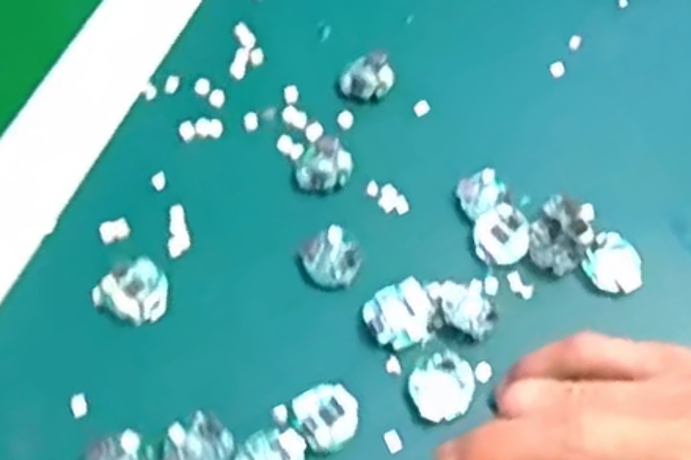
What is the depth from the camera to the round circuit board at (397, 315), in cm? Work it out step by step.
Edge pixels: (366, 331), (432, 304)
Physical size across the line of sight ≈ 2.8 cm
Size in the image = √((432 − 366)² + (331 − 304)²) = 71 px
Focal length ≈ 990 px
Depth = focal length × physical size / size in the image = 990 × 2.8 / 71 = 39.0 cm
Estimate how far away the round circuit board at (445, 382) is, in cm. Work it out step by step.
Edge pixels: (442, 349), (442, 423)
Physical size across the line of sight ≈ 2.8 cm
Size in the image = 423 − 349 = 74 px
Depth = focal length × physical size / size in the image = 990 × 2.8 / 74 = 37.5 cm
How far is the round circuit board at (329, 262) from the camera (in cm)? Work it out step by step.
Edge pixels: (332, 225), (331, 291)
Physical size across the line of sight ≈ 2.7 cm
Size in the image = √((332 − 331)² + (291 − 225)²) = 66 px
Depth = focal length × physical size / size in the image = 990 × 2.7 / 66 = 40.5 cm
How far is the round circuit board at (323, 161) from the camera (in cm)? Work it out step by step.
Edge pixels: (293, 165), (353, 165)
Physical size across the line of sight ≈ 2.6 cm
Size in the image = 353 − 293 = 60 px
Depth = focal length × physical size / size in the image = 990 × 2.6 / 60 = 42.9 cm
